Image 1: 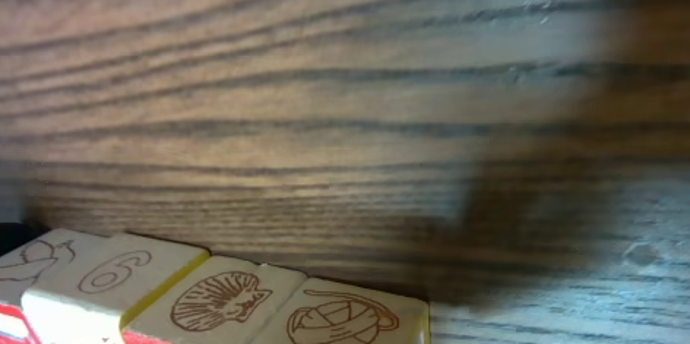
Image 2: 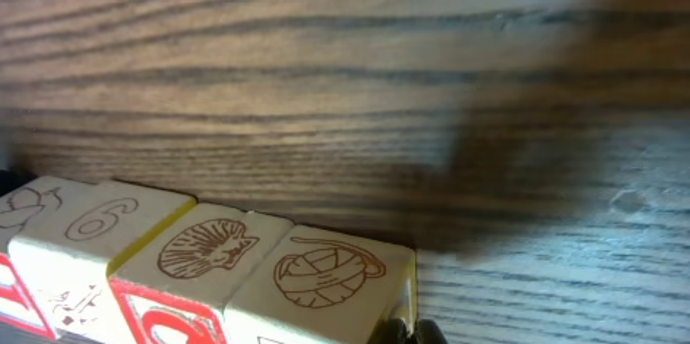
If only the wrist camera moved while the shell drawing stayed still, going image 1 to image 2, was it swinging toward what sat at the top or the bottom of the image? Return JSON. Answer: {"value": "the bottom"}
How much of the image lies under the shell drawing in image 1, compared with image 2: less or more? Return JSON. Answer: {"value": "less"}
